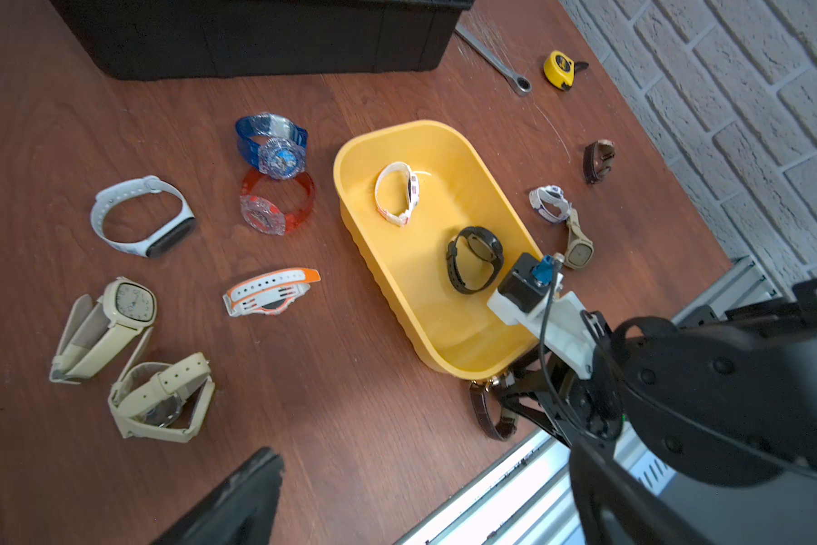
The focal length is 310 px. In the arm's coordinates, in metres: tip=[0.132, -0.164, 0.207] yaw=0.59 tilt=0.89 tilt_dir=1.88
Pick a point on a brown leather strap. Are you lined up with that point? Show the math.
Brown leather strap: at (504, 430)
Going straight down, the gripper lands at: (357, 419)
Gap right in the picture ≈ 0.145 m
Gap up in the picture ≈ -0.012 m
Picture right, in the arm's axes = (cos(yaw), sin(yaw)) = (cos(0.59), sin(0.59)) = (0.831, 0.556)
Picture up, in the arm's axes = (-sin(yaw), cos(yaw)) = (-0.556, 0.831)
Move = gap right × picture right + gap up × picture up = 0.145 × (0.831, 0.556) + (-0.012) × (-0.556, 0.831) = (0.127, 0.071) m
Target = tip + move = (0.132, -0.164) + (0.127, 0.071) = (0.259, -0.093) m
Length of the move = √(0.127² + 0.071²) = 0.145 m
Lined up (within 0.02 m)? 0.145 ≥ 0.02, so no
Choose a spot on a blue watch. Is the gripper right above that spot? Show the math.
Blue watch: at (277, 157)
Going straight down, the gripper lands at: (357, 419)
Gap right in the picture ≈ -0.096 m
Gap up in the picture ≈ 0.210 m
Picture right, in the arm's axes = (cos(yaw), sin(yaw)) = (cos(0.59), sin(0.59)) = (0.831, 0.556)
Picture up, in the arm's axes = (-sin(yaw), cos(yaw)) = (-0.556, 0.831)
Move = gap right × picture right + gap up × picture up = -0.096 × (0.831, 0.556) + 0.210 × (-0.556, 0.831) = (-0.197, 0.121) m
Target = tip + move = (0.132, -0.164) + (-0.197, 0.121) = (-0.065, -0.043) m
Length of the move = √((-0.197)² + 0.121²) = 0.231 m
Lined up (within 0.02 m)? 0.231 ≥ 0.02, so no
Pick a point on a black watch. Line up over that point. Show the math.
Black watch: at (482, 241)
Going straight down, the gripper lands at: (357, 419)
Gap right in the picture ≈ 0.123 m
Gap up in the picture ≈ 0.174 m
Picture right, in the arm's axes = (cos(yaw), sin(yaw)) = (cos(0.59), sin(0.59)) = (0.831, 0.556)
Picture up, in the arm's axes = (-sin(yaw), cos(yaw)) = (-0.556, 0.831)
Move = gap right × picture right + gap up × picture up = 0.123 × (0.831, 0.556) + 0.174 × (-0.556, 0.831) = (0.005, 0.213) m
Target = tip + move = (0.132, -0.164) + (0.005, 0.213) = (0.137, 0.049) m
Length of the move = √(0.005² + 0.213²) = 0.213 m
Lined up to begin with (within 0.02 m)? 0.213 ≥ 0.02, so no
